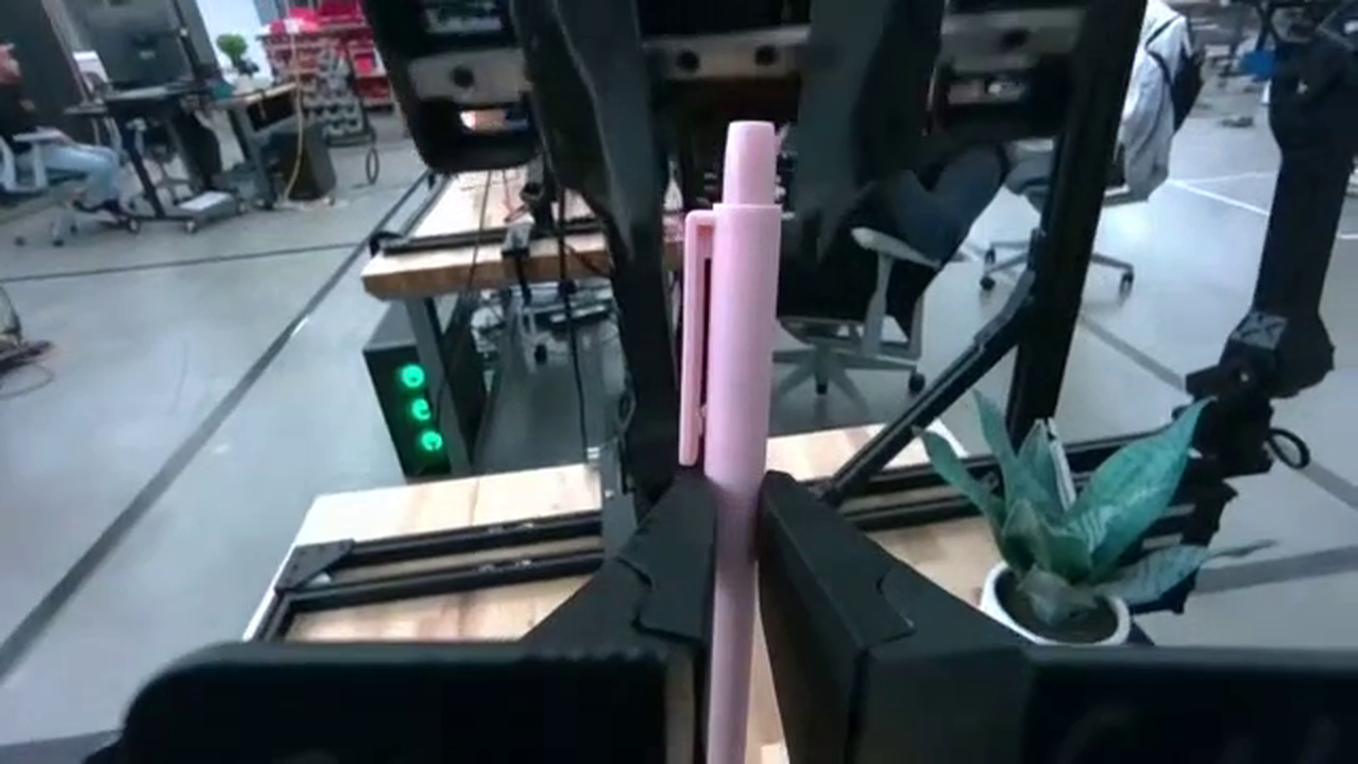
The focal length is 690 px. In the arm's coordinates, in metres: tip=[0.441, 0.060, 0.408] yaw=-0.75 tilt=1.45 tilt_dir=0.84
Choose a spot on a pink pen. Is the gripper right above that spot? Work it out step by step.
Pink pen: at (737, 383)
Spot straight below the gripper: (747, 508)
Offset right in the image: about 0.000 m
Offset up in the image: about 0.001 m
Image right, in the arm's axes = (cos(yaw), sin(yaw)) = (cos(-0.75), sin(-0.75)) = (0.732, -0.682)
Image up, in the arm's axes = (-sin(yaw), cos(yaw)) = (0.682, 0.732)
Move = offset right * image right + offset up * image up = 0.000 * (0.732, -0.682) + 0.001 * (0.682, 0.732) = (0.001, 0.001) m
Goal = tip + move = (0.441, 0.060) + (0.001, 0.001) = (0.442, 0.061) m
Distance to move = sqrt(0.001^2 + 0.001^2) = 0.001 m
Lined up (within 0.02 m)? 0.001 < 0.02, so yes
